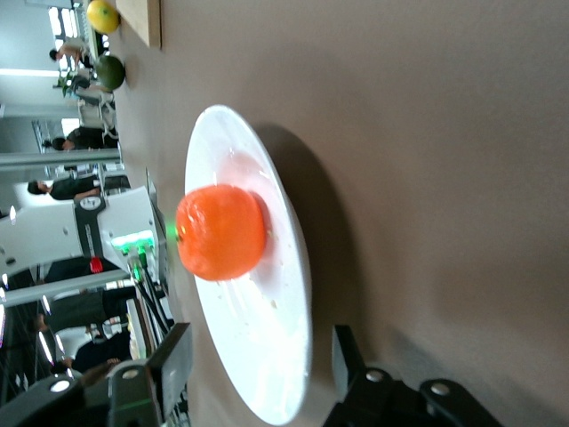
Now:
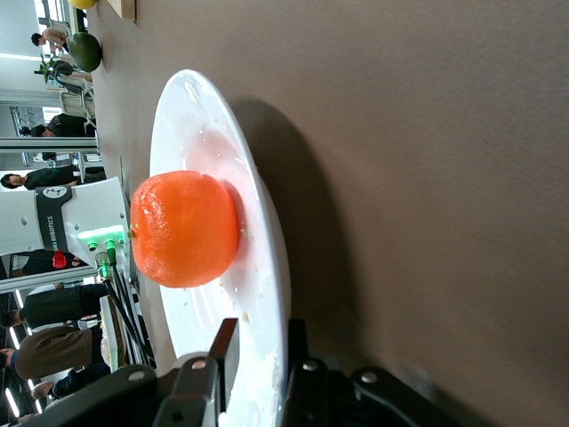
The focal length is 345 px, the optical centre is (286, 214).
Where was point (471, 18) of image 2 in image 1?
[426, 81]
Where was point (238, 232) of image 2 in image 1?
[265, 233]
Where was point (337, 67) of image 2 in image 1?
[339, 105]
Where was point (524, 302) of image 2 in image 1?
[468, 272]
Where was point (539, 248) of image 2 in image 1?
[474, 236]
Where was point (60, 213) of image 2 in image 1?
[96, 222]
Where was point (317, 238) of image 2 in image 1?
[330, 235]
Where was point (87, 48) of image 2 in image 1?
[112, 69]
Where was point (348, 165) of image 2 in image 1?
[350, 179]
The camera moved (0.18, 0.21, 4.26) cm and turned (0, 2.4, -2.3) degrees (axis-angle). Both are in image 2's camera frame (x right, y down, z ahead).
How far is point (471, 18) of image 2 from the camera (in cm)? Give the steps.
Match in image 1: (426, 81)
Lens distortion: small
Corrected for the turn = (426, 81) rotated by (0, -2.4, 2.3) degrees = (415, 88)
Shift in y = 88 - 18 = 70 px
Pixels from centre = 88 - 214 = -126 px
Depth = (focal length * move down - pixels from centre * move ahead) / shift = (345 * 0.21 - (-126) * 4.26) / 70 = (72.45 - (-536.76)) / 70 = 609.21 / 70 = 8.7 cm
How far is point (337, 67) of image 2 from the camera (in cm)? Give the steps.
Match in image 1: (339, 105)
Lens distortion: small
Corrected for the turn = (339, 105) rotated by (0, -2.4, 2.3) degrees = (329, 108)
Shift in y = 108 - 67 = 41 px
Pixels from centre = 108 - 214 = -106 px
Depth = (focal length * move down - pixels from centre * move ahead) / shift = (345 * 0.21 - (-106) * 4.26) / 41 = (72.45 - (-451.56)) / 41 = 524.01 / 41 = 12.8 cm
